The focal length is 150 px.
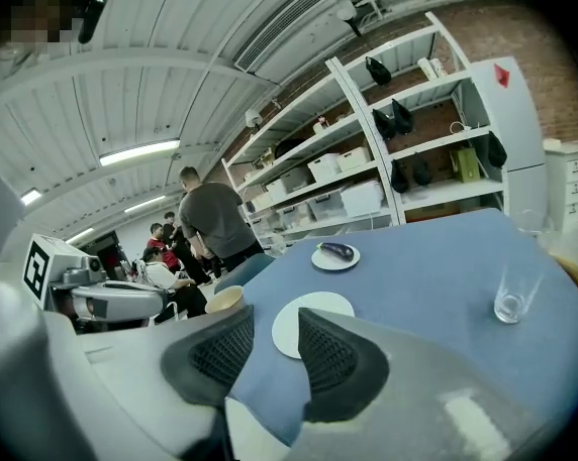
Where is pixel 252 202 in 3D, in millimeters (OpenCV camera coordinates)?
(-534, -416, 2176)

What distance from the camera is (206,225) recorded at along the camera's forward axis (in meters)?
1.24

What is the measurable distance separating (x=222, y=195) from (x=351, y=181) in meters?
1.50

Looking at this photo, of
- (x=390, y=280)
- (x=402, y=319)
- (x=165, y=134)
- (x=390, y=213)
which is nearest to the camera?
(x=402, y=319)

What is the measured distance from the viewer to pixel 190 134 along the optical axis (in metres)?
2.26

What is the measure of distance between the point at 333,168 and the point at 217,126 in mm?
2537

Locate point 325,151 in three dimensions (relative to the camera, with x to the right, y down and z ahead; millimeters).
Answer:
(492, -1030, 1882)

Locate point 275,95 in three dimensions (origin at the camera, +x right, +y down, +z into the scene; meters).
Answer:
(-0.163, -1.987, 1.832)

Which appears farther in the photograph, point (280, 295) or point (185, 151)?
point (185, 151)

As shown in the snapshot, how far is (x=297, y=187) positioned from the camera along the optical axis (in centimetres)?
169.8

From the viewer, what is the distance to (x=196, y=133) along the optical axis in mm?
2332

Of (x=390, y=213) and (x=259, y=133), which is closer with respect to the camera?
(x=390, y=213)

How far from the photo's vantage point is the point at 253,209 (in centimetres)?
221.9

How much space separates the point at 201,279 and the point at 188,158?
9.351ft

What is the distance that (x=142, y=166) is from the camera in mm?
2223

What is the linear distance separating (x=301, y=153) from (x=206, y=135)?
7.330ft

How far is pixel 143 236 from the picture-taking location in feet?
12.87

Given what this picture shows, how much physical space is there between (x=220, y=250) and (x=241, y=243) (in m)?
0.20

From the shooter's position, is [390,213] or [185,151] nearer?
[390,213]

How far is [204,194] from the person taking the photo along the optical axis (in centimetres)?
120.7

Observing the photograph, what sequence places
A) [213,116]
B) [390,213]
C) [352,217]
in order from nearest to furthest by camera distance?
[390,213]
[352,217]
[213,116]

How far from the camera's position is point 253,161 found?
2.58 meters

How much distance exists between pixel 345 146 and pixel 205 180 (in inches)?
148.58
